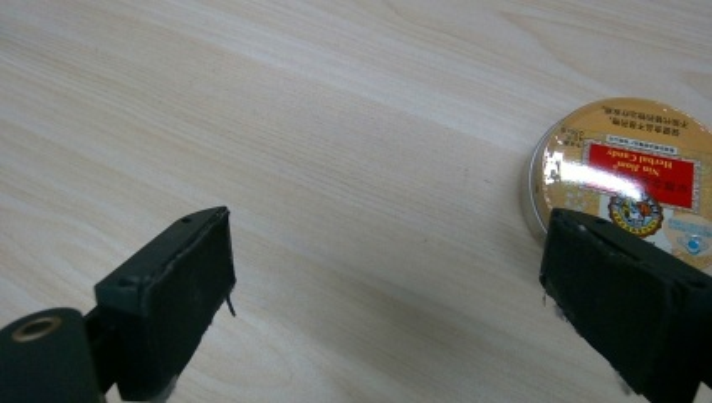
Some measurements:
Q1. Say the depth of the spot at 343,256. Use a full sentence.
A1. As far as I can tell, the spot at 343,256 is 6.3 in from the camera.

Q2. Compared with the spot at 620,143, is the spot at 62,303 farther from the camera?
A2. Yes

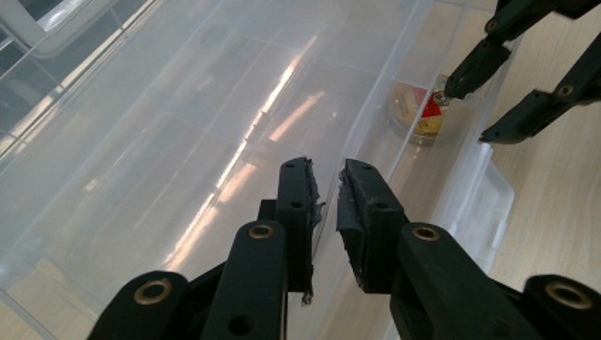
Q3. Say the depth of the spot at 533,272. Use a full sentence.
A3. As far as I can tell, the spot at 533,272 is 9.1 in from the camera.

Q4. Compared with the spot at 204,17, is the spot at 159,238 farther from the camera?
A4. No

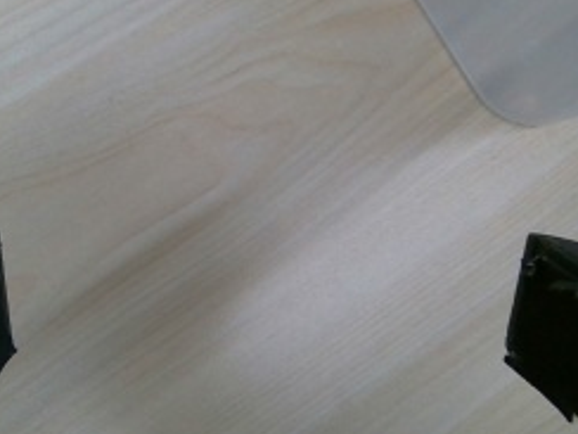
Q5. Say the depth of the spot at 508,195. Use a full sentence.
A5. As far as I can tell, the spot at 508,195 is 8.3 in from the camera.

